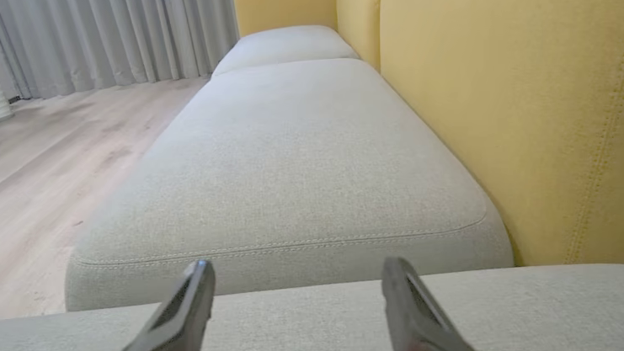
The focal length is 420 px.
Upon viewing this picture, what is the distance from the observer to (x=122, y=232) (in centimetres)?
49.8

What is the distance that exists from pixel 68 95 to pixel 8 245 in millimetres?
2603

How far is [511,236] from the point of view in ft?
1.72

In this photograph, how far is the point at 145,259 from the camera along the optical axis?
0.47 metres

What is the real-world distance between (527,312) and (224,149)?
498 mm

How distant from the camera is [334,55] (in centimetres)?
153.4

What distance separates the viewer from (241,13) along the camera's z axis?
2608 mm

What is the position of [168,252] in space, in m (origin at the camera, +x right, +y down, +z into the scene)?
(-0.168, 0.089, 0.469)

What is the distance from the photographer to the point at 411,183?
0.54 m

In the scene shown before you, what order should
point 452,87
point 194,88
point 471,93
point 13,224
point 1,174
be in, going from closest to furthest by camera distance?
point 471,93 < point 452,87 < point 13,224 < point 1,174 < point 194,88

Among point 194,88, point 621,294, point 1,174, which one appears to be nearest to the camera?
point 621,294

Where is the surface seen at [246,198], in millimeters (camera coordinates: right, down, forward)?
(-83, 29, 524)

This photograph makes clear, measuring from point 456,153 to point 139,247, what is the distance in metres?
0.51

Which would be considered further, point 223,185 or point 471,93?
point 471,93

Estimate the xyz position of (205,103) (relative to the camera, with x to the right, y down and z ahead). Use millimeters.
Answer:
(-253, -170, 1012)

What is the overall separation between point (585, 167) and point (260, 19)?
2419mm

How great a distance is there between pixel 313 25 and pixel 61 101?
209.0 cm

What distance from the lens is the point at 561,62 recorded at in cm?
43.9

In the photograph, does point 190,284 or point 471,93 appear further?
point 471,93

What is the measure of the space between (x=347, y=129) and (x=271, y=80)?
48.1 cm

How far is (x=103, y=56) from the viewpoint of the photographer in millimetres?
3441

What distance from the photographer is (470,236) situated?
47.6 centimetres

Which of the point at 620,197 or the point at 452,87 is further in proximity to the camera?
the point at 452,87
